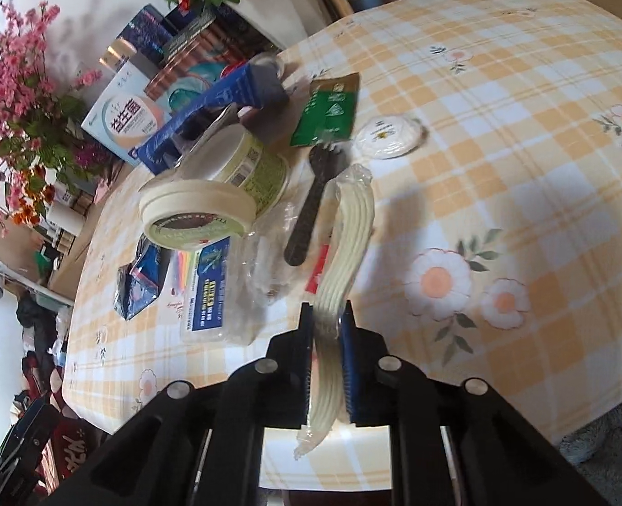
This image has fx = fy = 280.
lens-to-point at [128, 416] distance (cm): 22.3
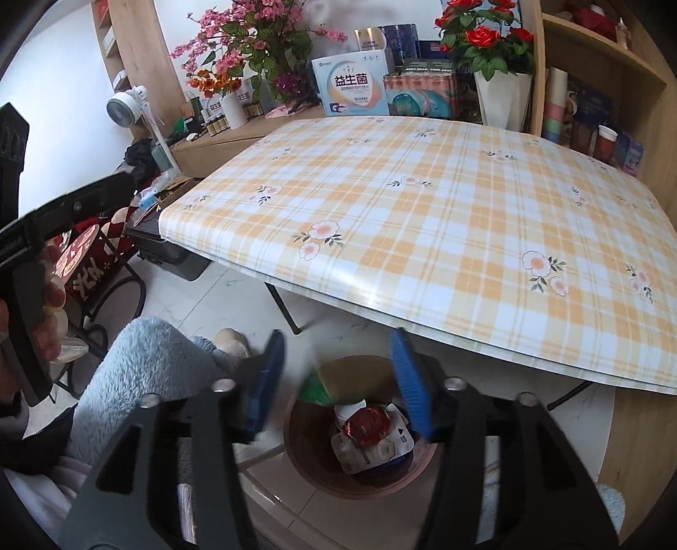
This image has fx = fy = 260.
lens-to-point at [316, 194] distance (cm): 40.4
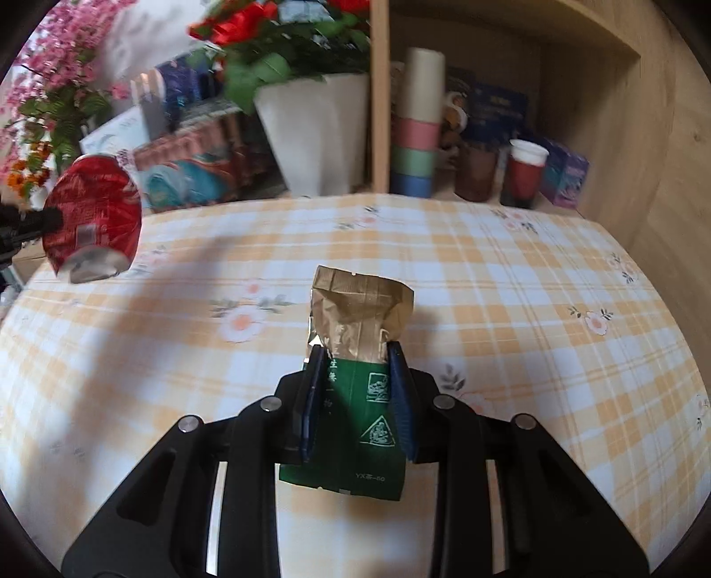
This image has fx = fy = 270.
lens-to-point at [343, 227] distance (cm): 29.9
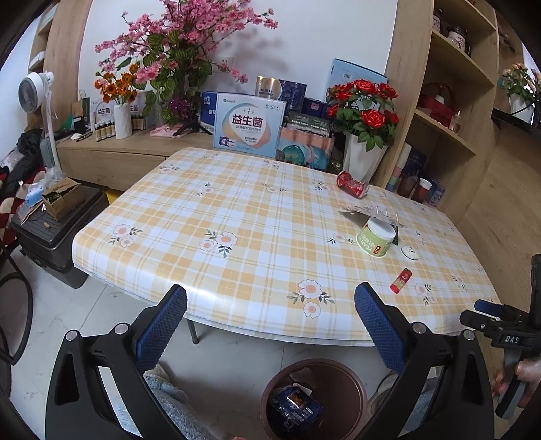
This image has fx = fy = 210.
lens-to-point at [244, 371] distance (cm): 58.4
